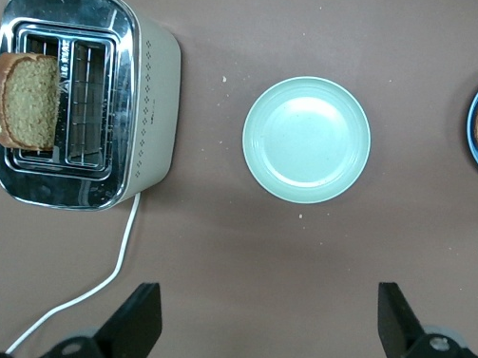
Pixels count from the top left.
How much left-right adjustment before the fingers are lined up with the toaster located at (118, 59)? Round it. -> 0.18 meters left
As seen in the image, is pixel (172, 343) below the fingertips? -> Yes
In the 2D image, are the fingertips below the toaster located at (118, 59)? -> Yes
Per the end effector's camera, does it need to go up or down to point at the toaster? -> Up
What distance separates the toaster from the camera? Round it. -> 0.40 meters
